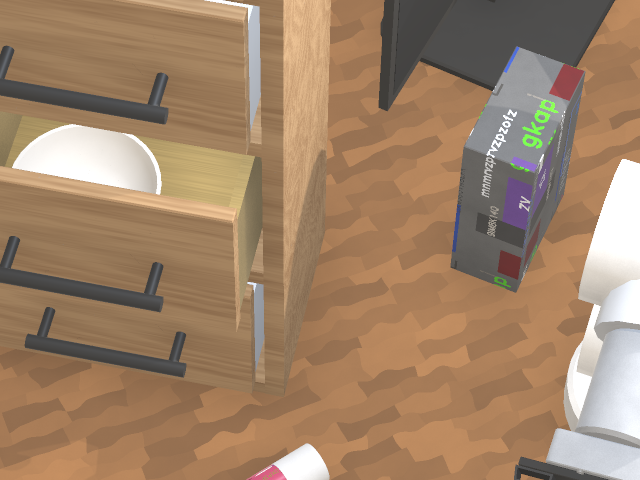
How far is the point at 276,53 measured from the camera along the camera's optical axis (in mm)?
1444

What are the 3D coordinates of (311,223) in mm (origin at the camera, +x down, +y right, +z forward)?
(-13, -7, 1778)

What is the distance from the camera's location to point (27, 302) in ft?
5.72

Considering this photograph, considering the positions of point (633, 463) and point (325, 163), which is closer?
point (633, 463)

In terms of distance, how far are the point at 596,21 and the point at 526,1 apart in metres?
0.06

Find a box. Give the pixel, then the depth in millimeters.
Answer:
(515, 168), 1726 millimeters

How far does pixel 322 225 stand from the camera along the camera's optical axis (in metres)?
1.86

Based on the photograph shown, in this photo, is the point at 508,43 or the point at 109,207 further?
the point at 508,43

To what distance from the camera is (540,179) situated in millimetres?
1759

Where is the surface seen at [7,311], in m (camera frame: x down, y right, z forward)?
(0.055, -0.238, 1.760)

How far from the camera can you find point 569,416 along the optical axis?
5.848ft

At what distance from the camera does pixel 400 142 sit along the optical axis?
194.2 cm

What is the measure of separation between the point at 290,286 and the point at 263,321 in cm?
8.7

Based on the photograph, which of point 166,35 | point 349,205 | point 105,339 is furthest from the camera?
point 349,205

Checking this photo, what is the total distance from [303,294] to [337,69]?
257mm

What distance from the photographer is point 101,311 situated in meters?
1.73

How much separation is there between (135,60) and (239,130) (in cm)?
8.7

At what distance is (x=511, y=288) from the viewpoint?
185.8 cm
